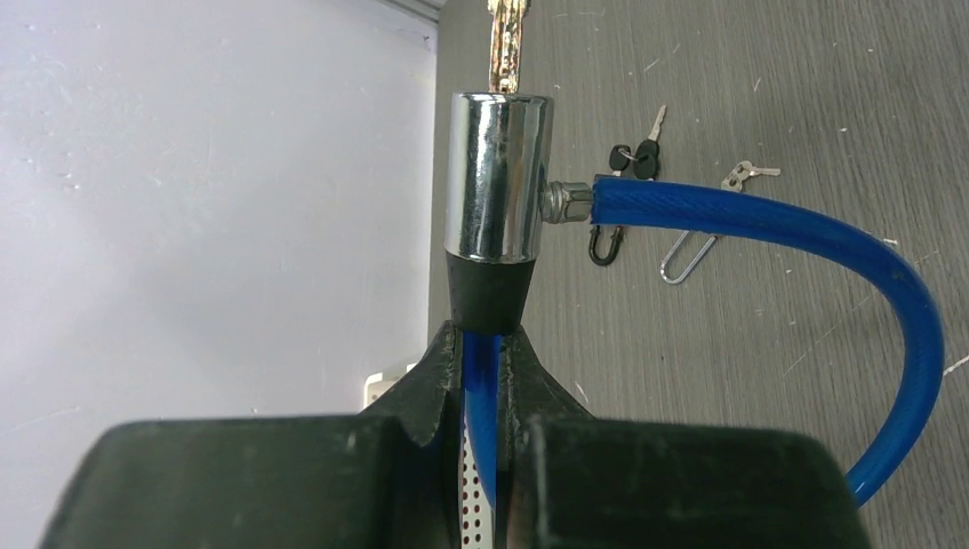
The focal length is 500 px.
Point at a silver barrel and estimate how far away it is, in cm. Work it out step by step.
Location: (499, 122)
Endpoints: (492, 262), (503, 95)
Span in the image = √((503 - 492)² + (262 - 95)²) = 167 px
Real span ≈ 3.8 cm
Depth = focal length × real span / span in the image = 500 × 3.8 / 167 = 11.4 cm
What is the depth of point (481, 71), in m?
0.736
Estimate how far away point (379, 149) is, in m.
0.809
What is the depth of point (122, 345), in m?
0.578
